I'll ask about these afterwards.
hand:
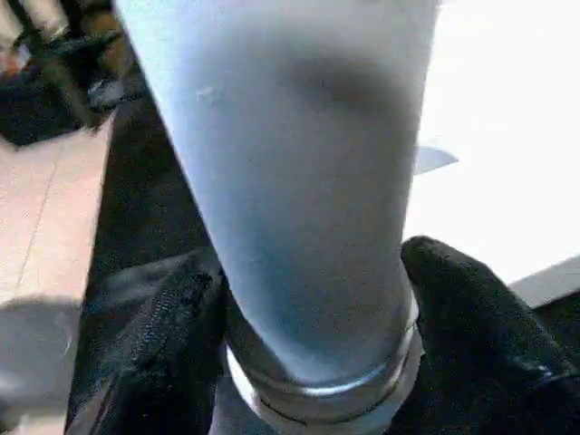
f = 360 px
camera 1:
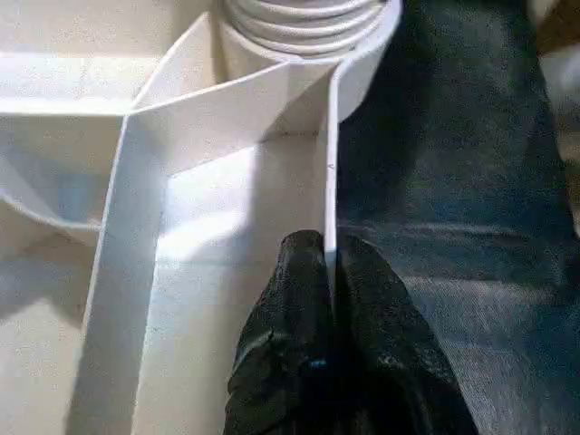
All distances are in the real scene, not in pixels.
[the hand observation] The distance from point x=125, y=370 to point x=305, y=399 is 4.8 centimetres.
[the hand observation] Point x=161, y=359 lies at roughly 6.3 centimetres from the camera.
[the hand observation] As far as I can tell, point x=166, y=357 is 6.4 centimetres from the camera.
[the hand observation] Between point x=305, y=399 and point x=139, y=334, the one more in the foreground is point x=139, y=334.
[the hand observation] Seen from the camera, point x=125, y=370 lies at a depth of 6.0 centimetres.
